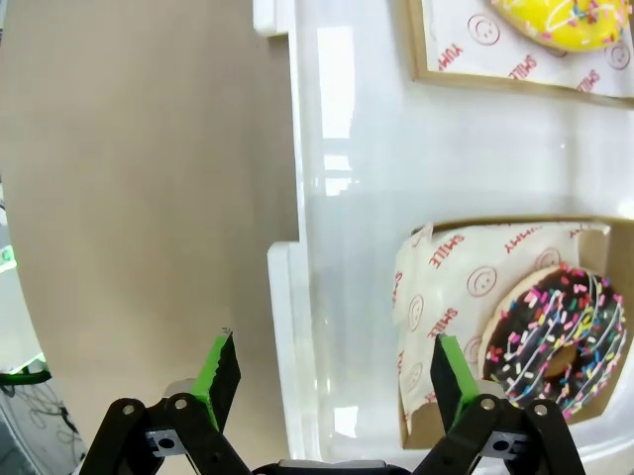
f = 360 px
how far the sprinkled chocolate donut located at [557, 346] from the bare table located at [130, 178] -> Approximately 25.7 centimeters.
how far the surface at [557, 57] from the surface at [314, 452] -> Approximately 27.7 centimeters.
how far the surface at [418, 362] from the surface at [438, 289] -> Approximately 4.5 centimeters.
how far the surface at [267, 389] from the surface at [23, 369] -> Approximately 45.4 centimeters.
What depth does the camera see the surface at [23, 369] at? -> Approximately 38.9 centimeters.
